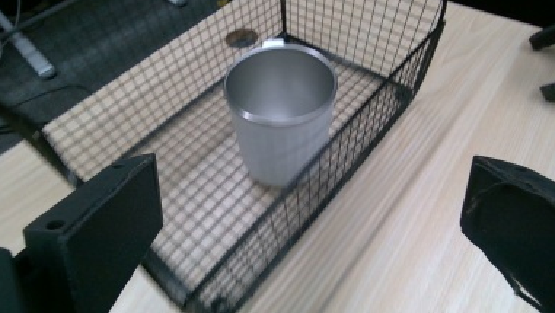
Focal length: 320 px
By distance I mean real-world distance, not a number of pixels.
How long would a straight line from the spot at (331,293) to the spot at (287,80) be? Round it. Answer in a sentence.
Between the spot at (331,293) and the spot at (287,80), the distance is 19 cm.

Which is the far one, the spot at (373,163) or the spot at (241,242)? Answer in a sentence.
Between the spot at (373,163) and the spot at (241,242), the more distant from the lens is the spot at (373,163).

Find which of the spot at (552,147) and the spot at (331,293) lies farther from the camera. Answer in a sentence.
Comparing the spot at (552,147) with the spot at (331,293), the object at greater depth is the spot at (552,147).

